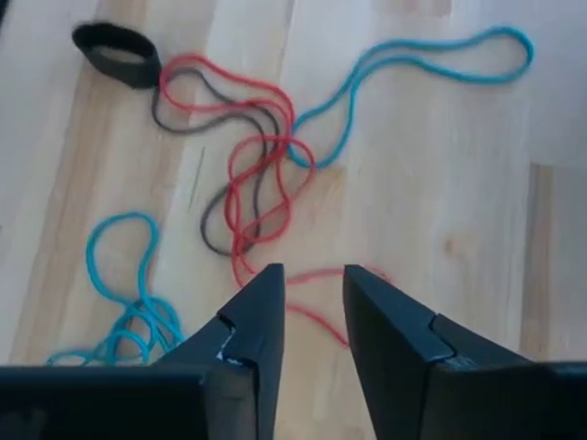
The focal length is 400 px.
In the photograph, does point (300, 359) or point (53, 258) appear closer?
point (300, 359)

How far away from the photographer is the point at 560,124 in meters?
0.198

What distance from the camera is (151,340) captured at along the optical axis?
0.633 ft

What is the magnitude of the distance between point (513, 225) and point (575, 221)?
28 millimetres

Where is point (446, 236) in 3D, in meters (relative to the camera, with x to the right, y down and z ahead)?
(0.074, 0.008, 0.193)

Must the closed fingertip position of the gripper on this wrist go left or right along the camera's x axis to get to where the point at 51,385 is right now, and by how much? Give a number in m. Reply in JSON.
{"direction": "left", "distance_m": 0.028}

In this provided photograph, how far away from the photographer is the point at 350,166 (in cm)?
20.5

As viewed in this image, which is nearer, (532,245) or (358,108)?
(532,245)

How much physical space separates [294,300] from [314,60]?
0.130 metres

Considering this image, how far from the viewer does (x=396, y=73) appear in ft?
0.695

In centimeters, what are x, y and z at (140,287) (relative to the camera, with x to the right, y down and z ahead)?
(-7.8, 3.5, 20.1)

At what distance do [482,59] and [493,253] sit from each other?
0.335ft

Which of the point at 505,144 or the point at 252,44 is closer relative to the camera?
the point at 505,144

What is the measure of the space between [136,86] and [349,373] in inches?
7.49

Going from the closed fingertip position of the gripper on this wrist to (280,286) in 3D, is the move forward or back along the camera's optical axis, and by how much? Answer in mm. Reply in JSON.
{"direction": "back", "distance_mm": 19}

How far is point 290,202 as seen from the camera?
0.204m

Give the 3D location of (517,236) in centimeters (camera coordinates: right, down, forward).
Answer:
(10.6, 0.8, 18.9)

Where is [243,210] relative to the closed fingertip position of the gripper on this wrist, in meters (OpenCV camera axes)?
(-0.034, -0.023, 0.096)

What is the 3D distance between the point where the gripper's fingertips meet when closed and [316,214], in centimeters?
9.4

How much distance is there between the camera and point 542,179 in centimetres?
19.3

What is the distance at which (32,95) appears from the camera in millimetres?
234

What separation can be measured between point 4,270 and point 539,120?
293 mm

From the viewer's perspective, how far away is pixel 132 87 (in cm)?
22.5

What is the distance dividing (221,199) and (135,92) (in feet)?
0.280

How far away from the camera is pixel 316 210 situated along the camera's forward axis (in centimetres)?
20.2
